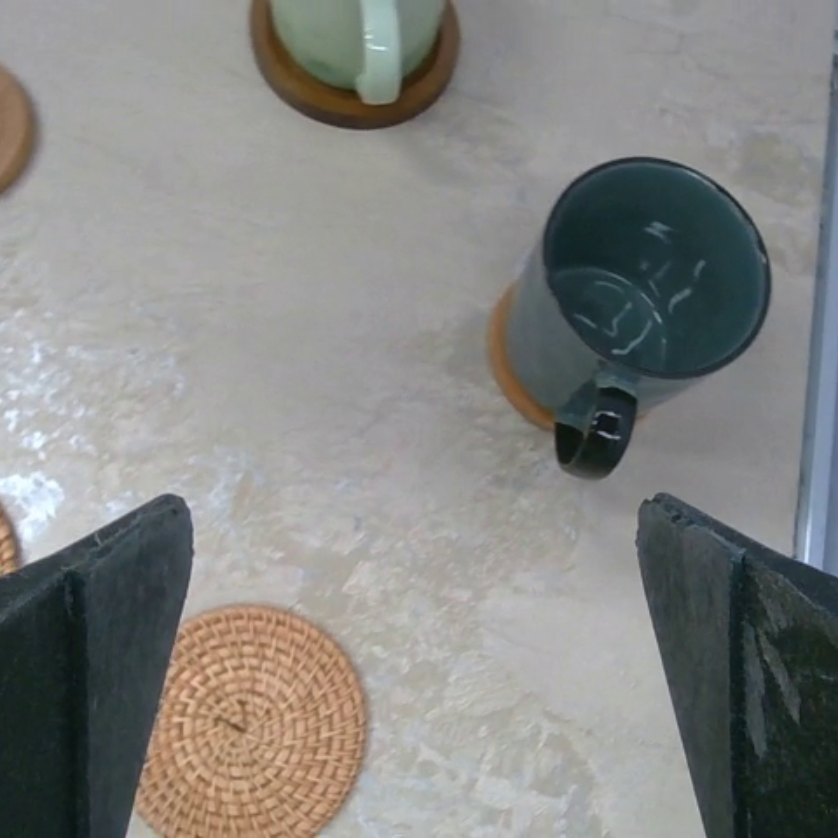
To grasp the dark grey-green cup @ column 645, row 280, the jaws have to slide right.
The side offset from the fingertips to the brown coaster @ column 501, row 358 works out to 3.9 cm to the right.
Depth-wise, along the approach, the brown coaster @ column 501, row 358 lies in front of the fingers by 16.9 cm.
